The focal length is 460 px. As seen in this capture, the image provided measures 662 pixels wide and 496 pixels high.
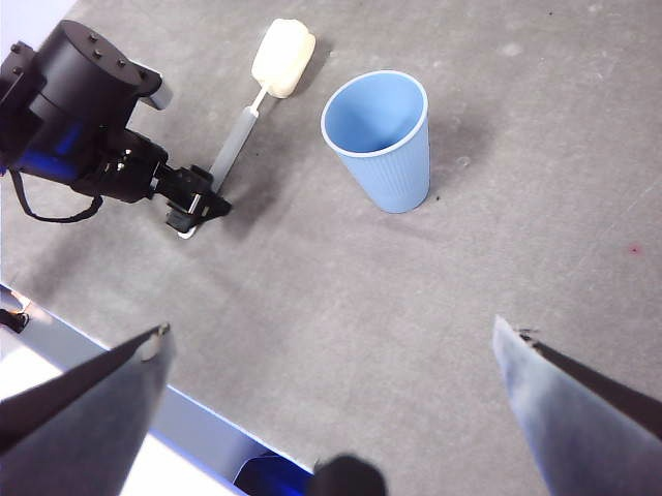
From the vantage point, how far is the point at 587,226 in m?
0.375

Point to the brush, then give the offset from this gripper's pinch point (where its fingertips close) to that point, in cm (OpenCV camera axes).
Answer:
(244,123), offset (-10.7, -16.5, 39.5)

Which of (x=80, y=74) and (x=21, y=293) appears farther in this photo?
(x=21, y=293)

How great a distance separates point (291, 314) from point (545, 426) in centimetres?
33.5

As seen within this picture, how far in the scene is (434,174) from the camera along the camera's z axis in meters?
0.443

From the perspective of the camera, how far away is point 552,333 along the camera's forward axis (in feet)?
1.150

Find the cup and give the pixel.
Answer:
[380, 141]

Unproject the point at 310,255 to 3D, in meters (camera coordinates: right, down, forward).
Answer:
(-0.027, 0.009, 0.448)

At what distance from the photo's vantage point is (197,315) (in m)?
0.461

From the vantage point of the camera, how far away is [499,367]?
1.157 ft

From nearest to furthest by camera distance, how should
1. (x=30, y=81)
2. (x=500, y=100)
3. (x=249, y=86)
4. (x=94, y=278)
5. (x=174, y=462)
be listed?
(x=30, y=81), (x=174, y=462), (x=500, y=100), (x=94, y=278), (x=249, y=86)

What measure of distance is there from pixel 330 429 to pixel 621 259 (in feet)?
0.854

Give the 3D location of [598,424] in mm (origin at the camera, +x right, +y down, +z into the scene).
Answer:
(50, 34, 90)

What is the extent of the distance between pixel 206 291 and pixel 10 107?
0.226m

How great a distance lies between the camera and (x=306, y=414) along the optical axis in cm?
38.4

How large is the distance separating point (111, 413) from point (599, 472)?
98mm

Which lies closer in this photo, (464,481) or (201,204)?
(464,481)

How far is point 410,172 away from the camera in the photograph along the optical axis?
0.372m

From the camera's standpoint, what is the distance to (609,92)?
42.0 cm
